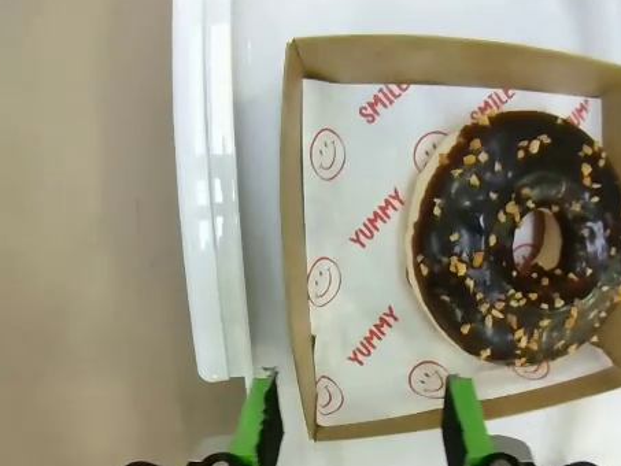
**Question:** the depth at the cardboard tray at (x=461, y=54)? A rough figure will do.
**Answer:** roughly 6 inches

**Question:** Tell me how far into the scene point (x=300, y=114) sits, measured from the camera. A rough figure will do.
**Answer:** roughly 7 inches

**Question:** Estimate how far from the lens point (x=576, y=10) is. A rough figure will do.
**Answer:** roughly 7 inches

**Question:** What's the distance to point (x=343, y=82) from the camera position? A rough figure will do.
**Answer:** roughly 7 inches

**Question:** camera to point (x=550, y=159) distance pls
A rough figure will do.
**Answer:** roughly 6 inches

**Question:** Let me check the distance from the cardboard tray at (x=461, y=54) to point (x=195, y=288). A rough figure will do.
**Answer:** roughly 5 inches

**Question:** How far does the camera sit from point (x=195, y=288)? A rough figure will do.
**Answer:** roughly 6 inches

